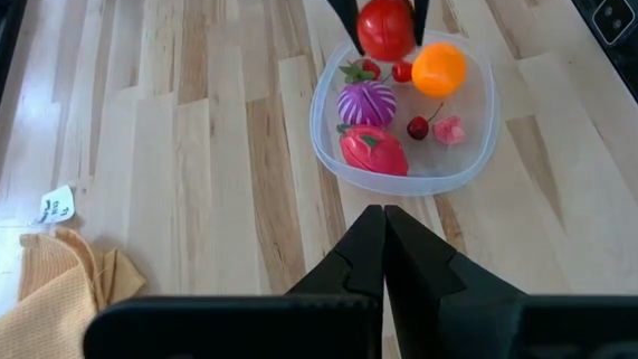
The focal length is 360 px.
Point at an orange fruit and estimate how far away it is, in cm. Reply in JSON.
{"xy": [438, 66], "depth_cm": 35.5}
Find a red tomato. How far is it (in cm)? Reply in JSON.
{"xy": [387, 36], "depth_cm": 25.8}
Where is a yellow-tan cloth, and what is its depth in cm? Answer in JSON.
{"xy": [76, 280], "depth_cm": 34.1}
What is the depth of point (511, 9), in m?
0.429
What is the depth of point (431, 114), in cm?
38.3
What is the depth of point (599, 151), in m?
0.348
